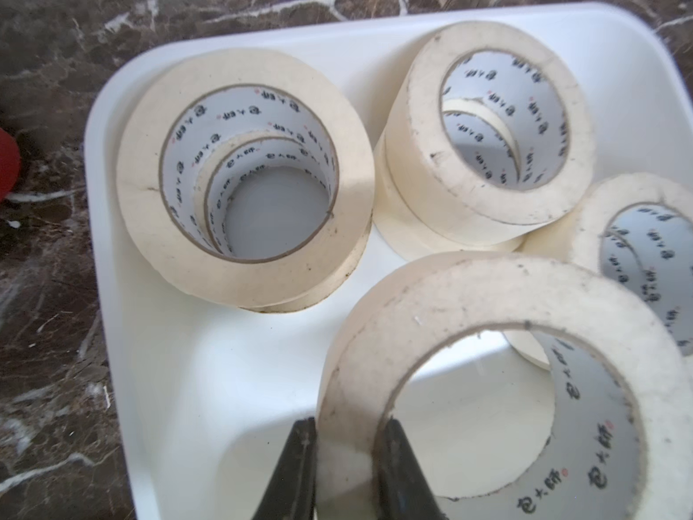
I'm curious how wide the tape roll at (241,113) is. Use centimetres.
around 11.7 centimetres
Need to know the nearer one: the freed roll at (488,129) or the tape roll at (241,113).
the tape roll
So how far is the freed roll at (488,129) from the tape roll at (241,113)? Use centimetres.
around 16.9 centimetres
